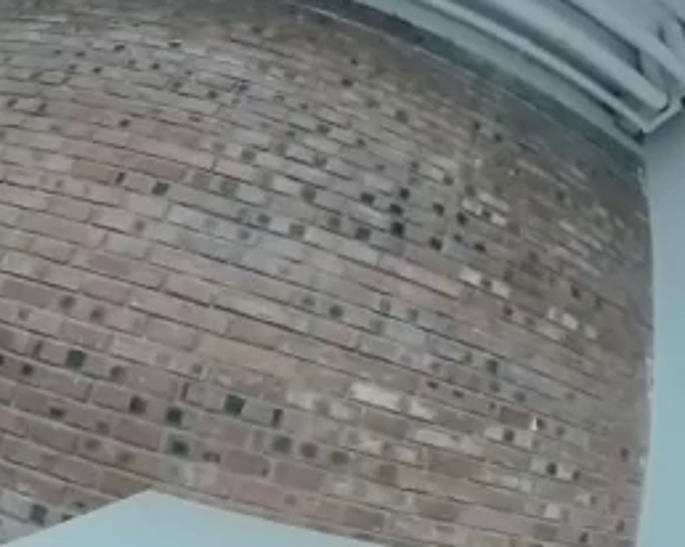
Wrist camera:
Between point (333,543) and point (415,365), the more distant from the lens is point (415,365).
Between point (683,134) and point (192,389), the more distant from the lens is point (683,134).
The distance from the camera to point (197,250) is 38 in.
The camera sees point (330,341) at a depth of 38 in.
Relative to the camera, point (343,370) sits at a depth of 37 in.
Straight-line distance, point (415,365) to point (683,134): 67 in.
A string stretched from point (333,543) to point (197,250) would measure 29 in.
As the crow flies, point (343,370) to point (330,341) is 3 in.
